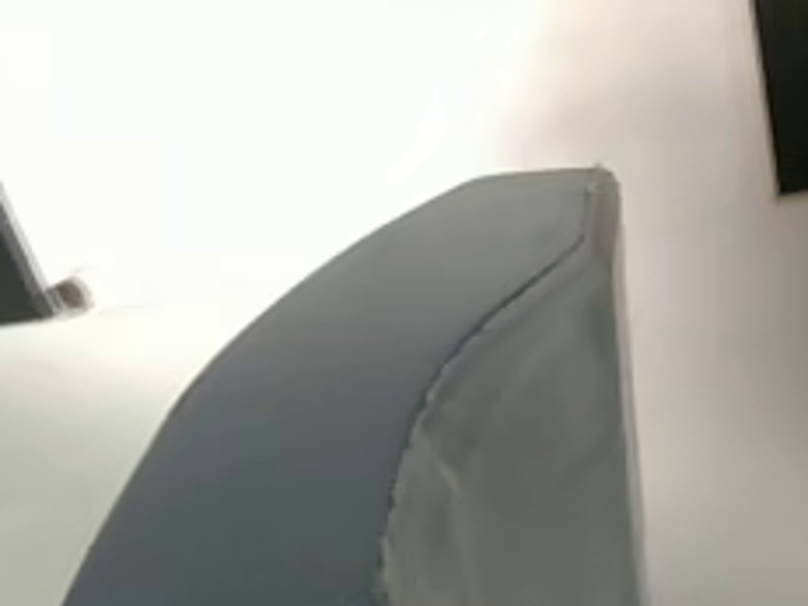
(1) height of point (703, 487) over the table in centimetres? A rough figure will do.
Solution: 0cm.
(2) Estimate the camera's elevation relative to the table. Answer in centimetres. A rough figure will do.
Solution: 27cm.
